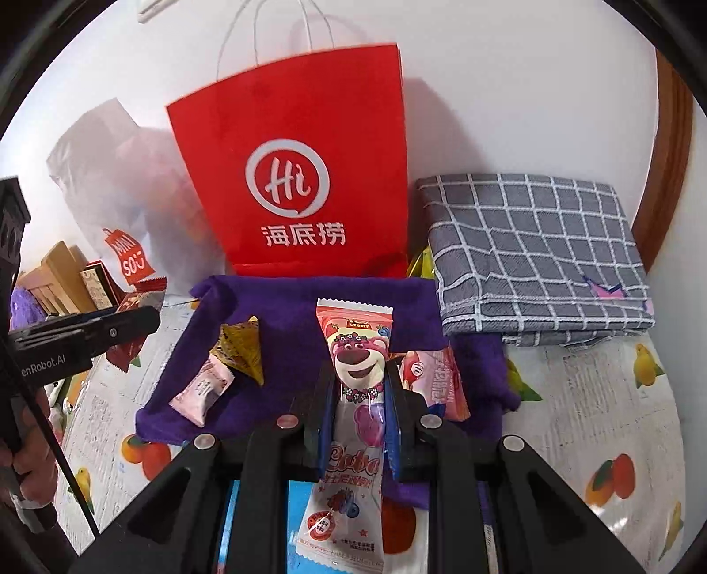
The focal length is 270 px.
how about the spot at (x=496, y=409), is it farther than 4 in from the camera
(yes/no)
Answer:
Yes
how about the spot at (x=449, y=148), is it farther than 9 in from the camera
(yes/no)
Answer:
Yes
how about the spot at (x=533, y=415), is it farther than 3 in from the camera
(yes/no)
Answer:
Yes
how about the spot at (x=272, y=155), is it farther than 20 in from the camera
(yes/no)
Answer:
No
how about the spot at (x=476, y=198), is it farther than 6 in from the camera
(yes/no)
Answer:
Yes
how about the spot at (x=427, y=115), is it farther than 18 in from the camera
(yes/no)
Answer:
No
